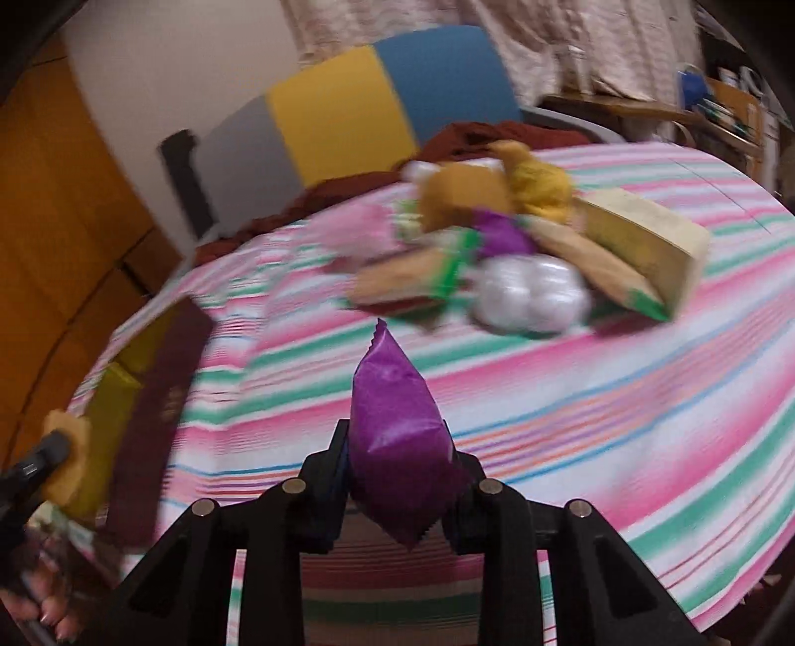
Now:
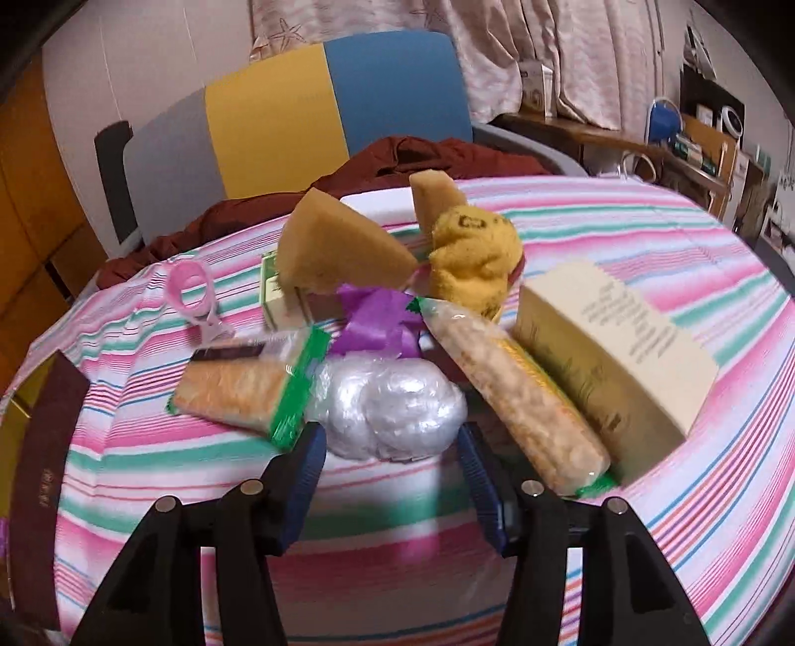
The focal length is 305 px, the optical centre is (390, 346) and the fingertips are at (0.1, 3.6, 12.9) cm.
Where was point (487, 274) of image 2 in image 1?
[557, 202]
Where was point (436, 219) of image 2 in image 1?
[517, 172]
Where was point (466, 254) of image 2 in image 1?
[542, 188]
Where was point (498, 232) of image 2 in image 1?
[559, 175]
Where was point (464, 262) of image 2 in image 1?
[540, 195]
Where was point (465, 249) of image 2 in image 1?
[542, 184]
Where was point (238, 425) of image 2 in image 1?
[402, 299]
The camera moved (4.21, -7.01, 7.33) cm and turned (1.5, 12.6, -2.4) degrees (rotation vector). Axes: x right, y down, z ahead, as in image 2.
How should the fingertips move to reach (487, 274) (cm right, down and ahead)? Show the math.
Match in image 1: (557, 202)
Lens distortion: too large to triangulate
Depth ≈ 15.6 cm
Right of the camera ≈ 5.3 cm
Down from the camera ≈ -3.9 cm
Offset = (right, down, depth) - fingertips = (5.3, -3.9, 15.6) - (0.1, 3.6, 12.9) = (5.2, -7.5, 2.7) cm
Between the fingers? no
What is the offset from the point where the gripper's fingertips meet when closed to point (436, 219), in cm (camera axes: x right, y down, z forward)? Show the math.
Match in image 1: (517, 172)
Lens distortion: too large to triangulate
Depth ≈ 18.8 cm
Right of the camera ≈ 3.0 cm
Down from the camera ≈ -8.4 cm
Offset = (right, down, depth) - fingertips = (3.0, -8.4, 18.8) - (0.1, 3.6, 12.9) = (2.9, -12.0, 5.9) cm
Between the fingers? no
